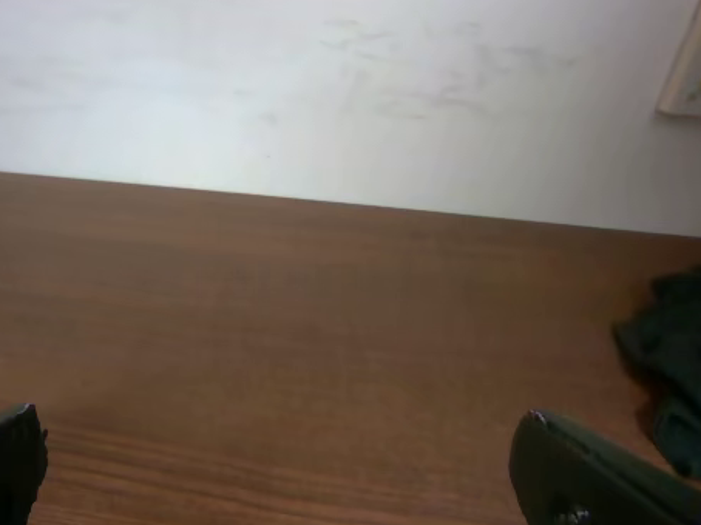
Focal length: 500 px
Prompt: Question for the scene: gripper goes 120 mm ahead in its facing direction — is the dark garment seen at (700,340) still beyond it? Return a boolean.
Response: True

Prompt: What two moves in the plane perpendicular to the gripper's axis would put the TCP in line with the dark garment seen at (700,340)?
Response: Right: 12.0 in / down: 5.5 in

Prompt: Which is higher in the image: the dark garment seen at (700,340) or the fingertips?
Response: The dark garment seen at (700,340)

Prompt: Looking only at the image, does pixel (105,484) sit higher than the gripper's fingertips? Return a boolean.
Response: False

